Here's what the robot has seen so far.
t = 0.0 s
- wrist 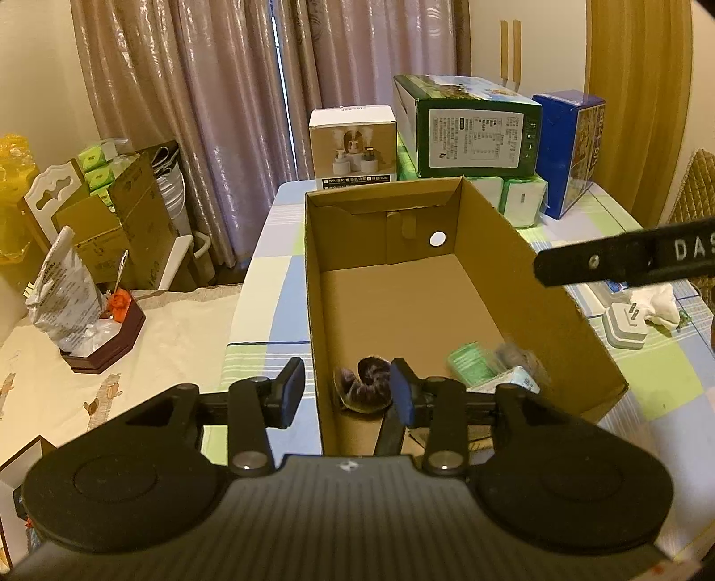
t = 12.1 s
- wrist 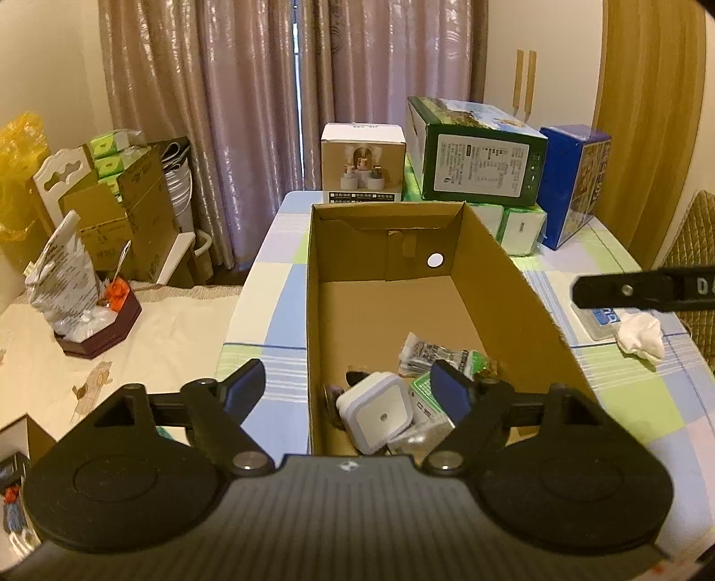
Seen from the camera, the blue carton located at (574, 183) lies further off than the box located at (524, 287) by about 17.6cm.
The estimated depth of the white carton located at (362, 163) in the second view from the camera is 50.1cm.
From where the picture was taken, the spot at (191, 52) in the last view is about 108.0cm away.
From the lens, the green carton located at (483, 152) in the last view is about 44.4cm away.
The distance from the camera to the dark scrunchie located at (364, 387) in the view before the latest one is 29.3cm.
